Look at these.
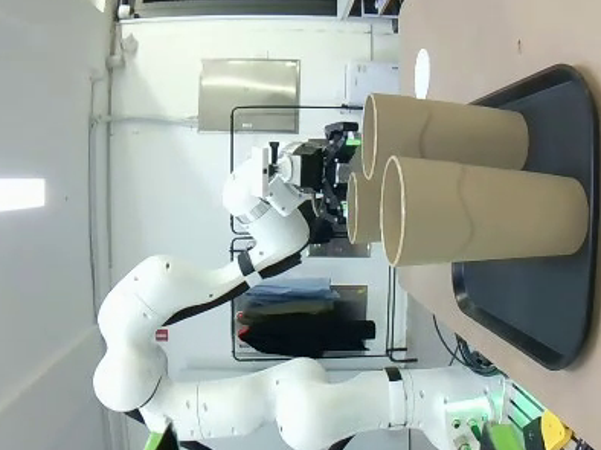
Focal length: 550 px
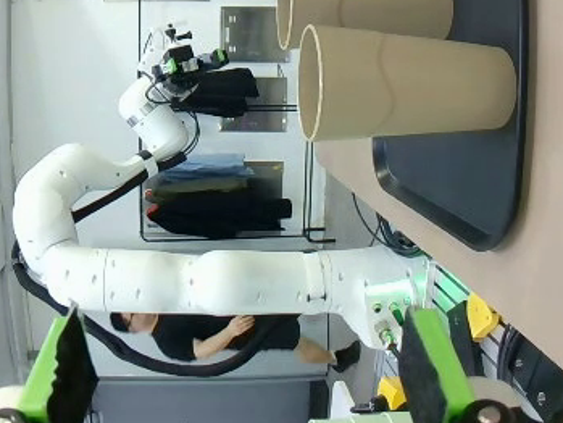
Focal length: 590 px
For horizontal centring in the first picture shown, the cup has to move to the left.
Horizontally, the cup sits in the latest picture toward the right.
